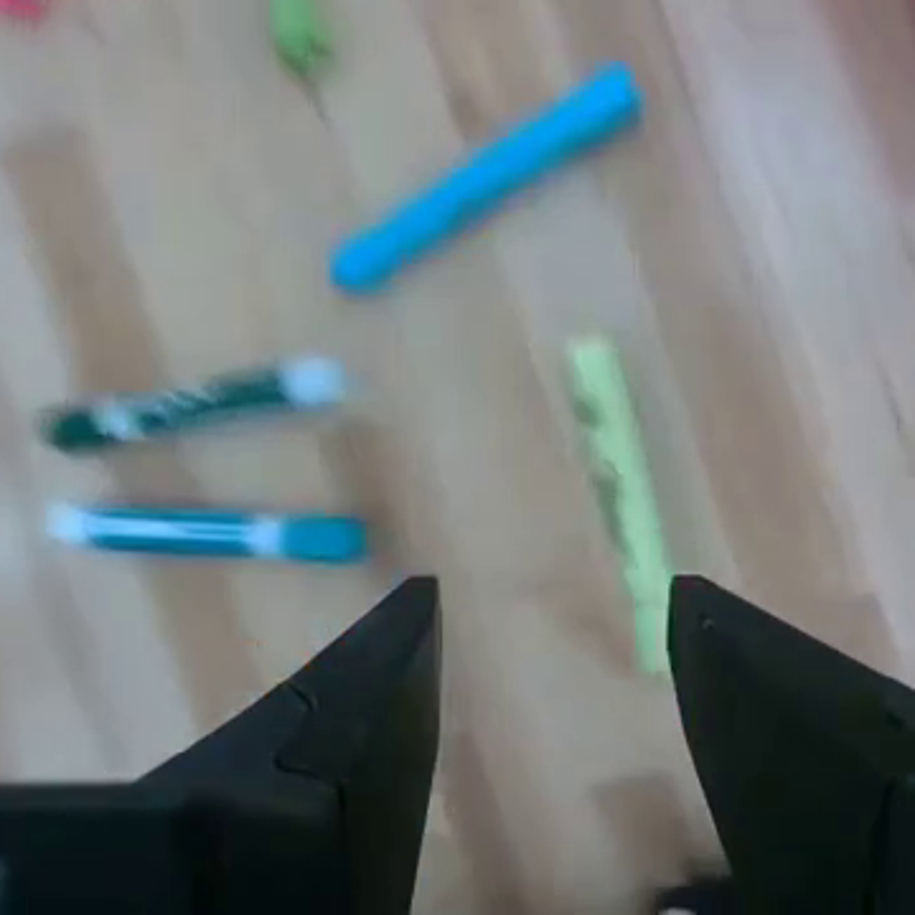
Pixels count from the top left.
Query: wrist camera: gripper needs up or down to point at the light blue marker at pixel (601, 110)?
Result: Up
Query: How far is the yellow-green marker at pixel (606, 415) in front of your fingers, counting only the direction they point in centimetres? Round it.
Result: About 17cm
Query: What's the z-distance of the light blue marker at pixel (601, 110) from the camera in centimetres? Round it.
Result: About 27cm
Query: Does the direction the gripper faces take it within 2.8cm of the yellow-green marker at pixel (606, 415)?
Result: No
